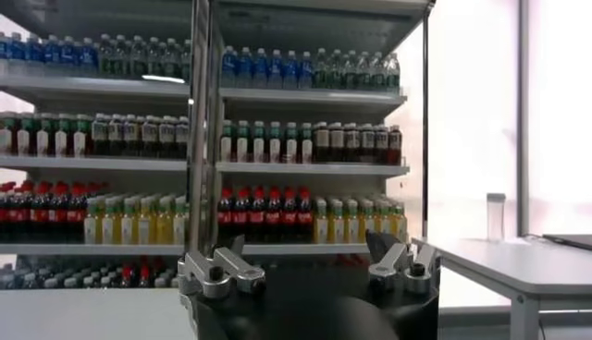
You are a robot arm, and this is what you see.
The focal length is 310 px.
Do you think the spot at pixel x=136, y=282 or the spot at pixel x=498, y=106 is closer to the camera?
spot at pixel x=136, y=282
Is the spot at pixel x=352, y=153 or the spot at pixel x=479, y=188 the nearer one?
spot at pixel x=352, y=153
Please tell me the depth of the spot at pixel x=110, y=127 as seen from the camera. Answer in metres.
1.31
